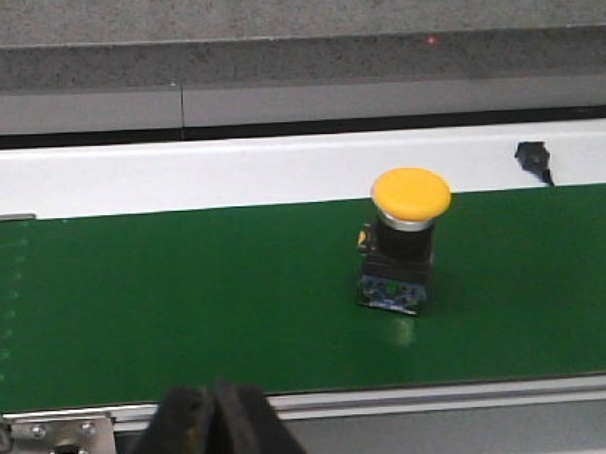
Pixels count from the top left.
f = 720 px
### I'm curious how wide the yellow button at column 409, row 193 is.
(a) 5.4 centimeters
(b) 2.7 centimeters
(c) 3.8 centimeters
c

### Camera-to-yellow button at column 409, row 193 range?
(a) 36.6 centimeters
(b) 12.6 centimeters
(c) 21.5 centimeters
a

